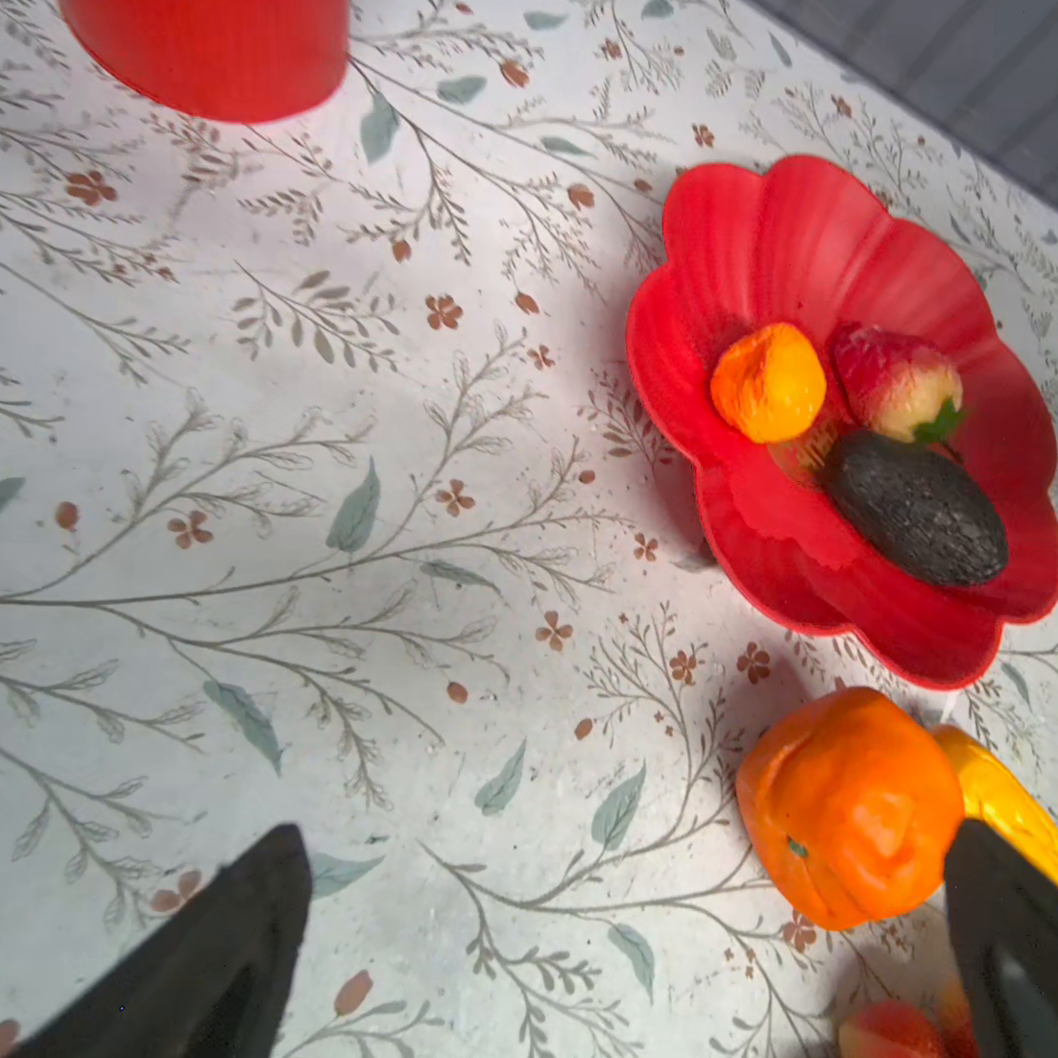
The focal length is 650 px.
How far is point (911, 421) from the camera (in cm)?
32.8
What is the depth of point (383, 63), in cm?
30.8
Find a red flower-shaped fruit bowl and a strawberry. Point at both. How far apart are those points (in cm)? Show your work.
Red flower-shaped fruit bowl: at (788, 246), depth: about 35.1 cm
Strawberry: at (903, 386), depth: about 32.4 cm
Gap in the image plane: about 9.1 cm
Depth gap = 35.1 - 32.4 = 2.7 cm
Total distance = sqrt(gap in the image plane^2 + depth gap^2) = sqrt(9.1^2 + 2.7^2) = 9.5 cm
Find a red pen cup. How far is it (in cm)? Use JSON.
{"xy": [205, 2], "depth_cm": 22.5}
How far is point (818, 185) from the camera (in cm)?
34.4
